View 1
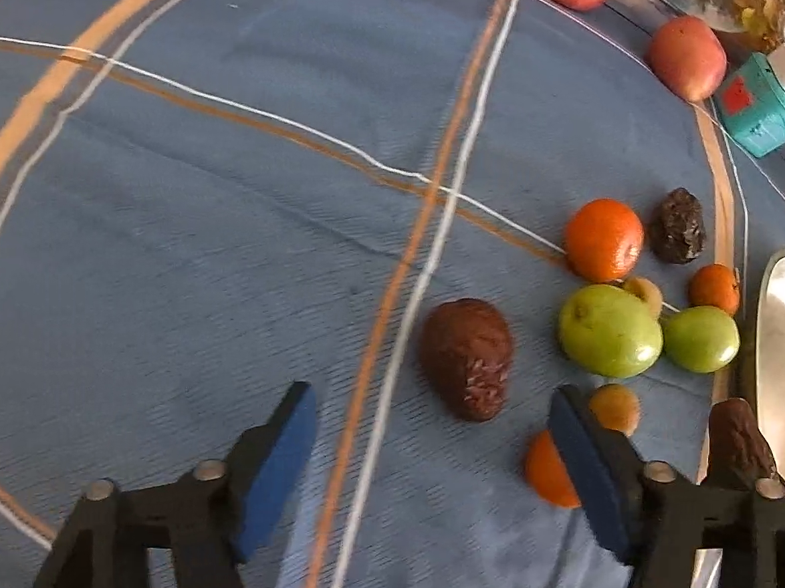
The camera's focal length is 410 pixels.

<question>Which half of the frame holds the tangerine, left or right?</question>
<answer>right</answer>
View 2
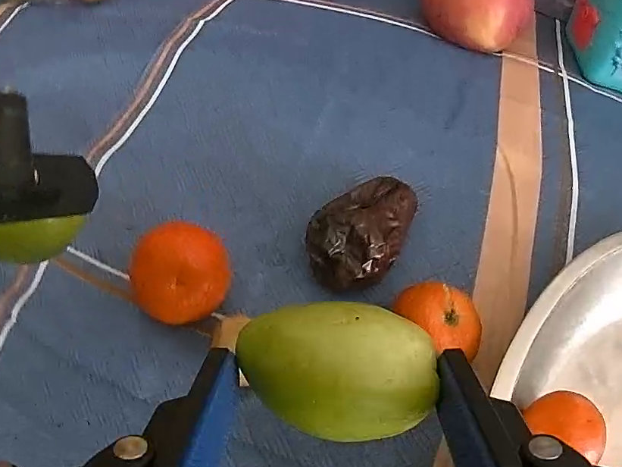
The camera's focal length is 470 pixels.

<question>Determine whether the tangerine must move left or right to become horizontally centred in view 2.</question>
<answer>right</answer>
